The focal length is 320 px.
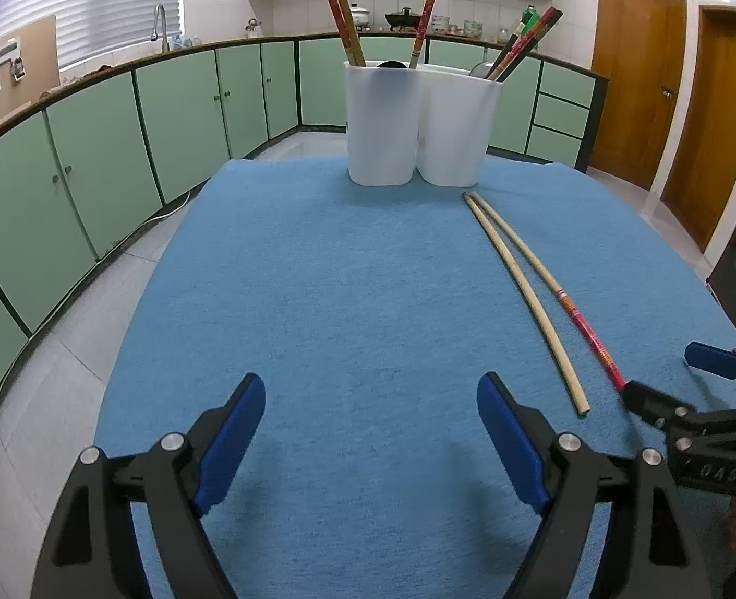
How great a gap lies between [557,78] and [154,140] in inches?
86.71

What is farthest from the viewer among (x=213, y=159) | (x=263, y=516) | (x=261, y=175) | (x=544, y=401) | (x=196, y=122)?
(x=213, y=159)

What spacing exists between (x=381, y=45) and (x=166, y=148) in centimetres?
145.3

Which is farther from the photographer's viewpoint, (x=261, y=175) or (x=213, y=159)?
(x=213, y=159)

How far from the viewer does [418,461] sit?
0.12m

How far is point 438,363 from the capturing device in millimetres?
159

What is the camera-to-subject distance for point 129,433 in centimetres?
12.1

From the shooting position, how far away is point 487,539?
0.10m

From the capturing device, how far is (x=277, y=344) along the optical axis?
16.6 cm

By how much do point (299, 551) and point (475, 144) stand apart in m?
0.33

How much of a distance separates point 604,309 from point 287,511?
0.23 metres

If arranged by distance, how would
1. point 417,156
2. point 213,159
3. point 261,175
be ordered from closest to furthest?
point 417,156
point 261,175
point 213,159

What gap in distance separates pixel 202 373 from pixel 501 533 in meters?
0.16

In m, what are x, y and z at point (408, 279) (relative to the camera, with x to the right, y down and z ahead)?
(0.026, -0.013, 0.204)

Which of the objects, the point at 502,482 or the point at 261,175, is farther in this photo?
the point at 261,175

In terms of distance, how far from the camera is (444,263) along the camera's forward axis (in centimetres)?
21.5

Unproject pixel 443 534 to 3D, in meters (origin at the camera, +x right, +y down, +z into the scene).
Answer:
(0.029, 0.092, 0.099)

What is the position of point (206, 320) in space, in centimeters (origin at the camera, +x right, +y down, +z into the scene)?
(-9.8, 1.3, 17.7)

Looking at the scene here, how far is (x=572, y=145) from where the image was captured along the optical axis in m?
1.61

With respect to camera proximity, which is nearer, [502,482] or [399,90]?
[502,482]

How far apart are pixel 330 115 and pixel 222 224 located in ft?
7.27

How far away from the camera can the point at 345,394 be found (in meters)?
0.15

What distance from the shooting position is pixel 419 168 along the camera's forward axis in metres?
0.31
